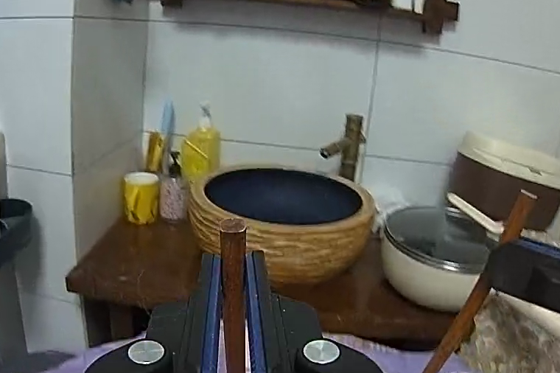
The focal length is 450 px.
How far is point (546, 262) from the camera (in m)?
0.119
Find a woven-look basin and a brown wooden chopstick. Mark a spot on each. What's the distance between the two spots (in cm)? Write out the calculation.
Woven-look basin: at (278, 196), depth ≈ 107.8 cm
Brown wooden chopstick: at (524, 206), depth ≈ 13.7 cm
Difference in the image plane ≈ 9.6 cm
Depth difference = 107.8 − 13.7 = 94.1 cm
Total distance = √(difference in the image plane² + depth difference²) = √(9.6² + 94.1²) = 94.6 cm
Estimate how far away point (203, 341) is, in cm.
8.4
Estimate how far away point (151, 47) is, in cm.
115.2
